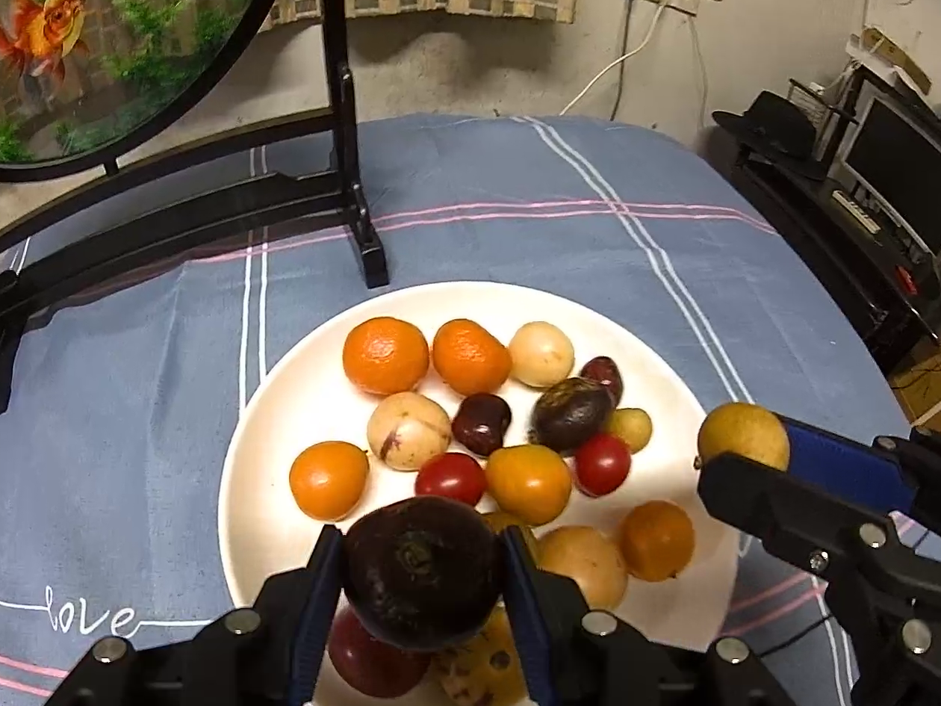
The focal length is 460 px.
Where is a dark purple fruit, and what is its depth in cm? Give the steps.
Pixel: (483, 417)
Edge pixels: (457, 410), (504, 433)
Span in pixels = √((504 − 457)² + (433 − 410)²) = 52 px
Physical span ≈ 2.6 cm
Depth = focal length × physical span / span in pixels = 460 × 2.6 / 52 = 23.0 cm
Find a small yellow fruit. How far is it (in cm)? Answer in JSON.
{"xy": [748, 431], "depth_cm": 9.4}
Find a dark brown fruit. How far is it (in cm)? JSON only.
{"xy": [570, 414], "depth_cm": 21.1}
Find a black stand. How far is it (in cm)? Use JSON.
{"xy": [126, 249], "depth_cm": 28.9}
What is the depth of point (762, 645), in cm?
17.4
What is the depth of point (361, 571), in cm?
10.7
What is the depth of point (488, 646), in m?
0.157
